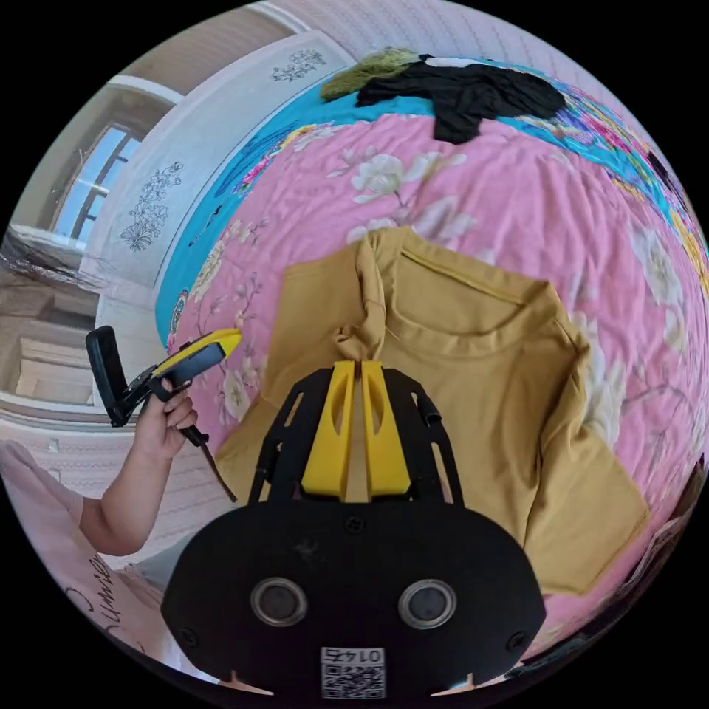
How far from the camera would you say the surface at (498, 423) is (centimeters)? 14 centimeters
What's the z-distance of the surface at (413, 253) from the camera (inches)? 7 inches
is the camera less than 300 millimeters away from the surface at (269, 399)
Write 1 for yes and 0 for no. 1
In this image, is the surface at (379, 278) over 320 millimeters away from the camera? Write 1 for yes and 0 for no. 0
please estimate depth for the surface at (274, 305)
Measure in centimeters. 26 centimeters
